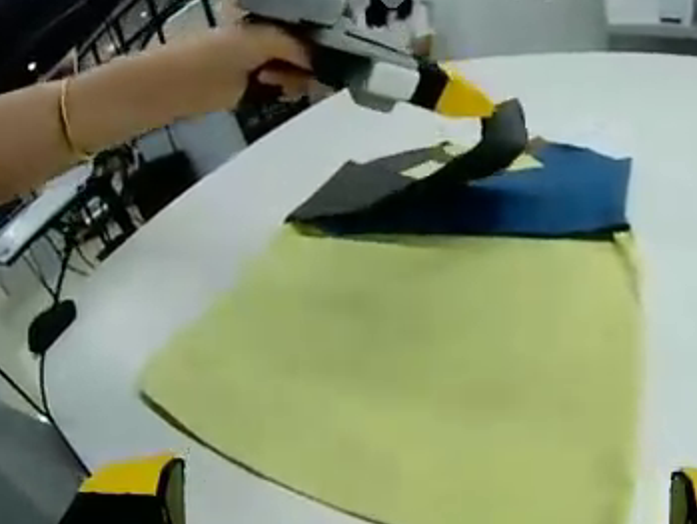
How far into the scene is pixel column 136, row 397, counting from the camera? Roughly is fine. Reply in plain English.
Pixel column 136, row 397 is at a depth of 32 cm.

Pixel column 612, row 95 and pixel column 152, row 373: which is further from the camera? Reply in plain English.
Comparing pixel column 152, row 373 and pixel column 612, row 95, the more distant object is pixel column 612, row 95.

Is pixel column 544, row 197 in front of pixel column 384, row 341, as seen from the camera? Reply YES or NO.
NO.

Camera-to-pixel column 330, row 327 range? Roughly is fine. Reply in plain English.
Pixel column 330, row 327 sits 31 cm from the camera.

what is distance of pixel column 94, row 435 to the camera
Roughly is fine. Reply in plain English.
Along the camera's viewing axis, pixel column 94, row 435 is 30 cm out.

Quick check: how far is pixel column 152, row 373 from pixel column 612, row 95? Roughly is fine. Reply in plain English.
Measured in 3D, the distance from pixel column 152, row 373 to pixel column 612, row 95 is 73 cm.

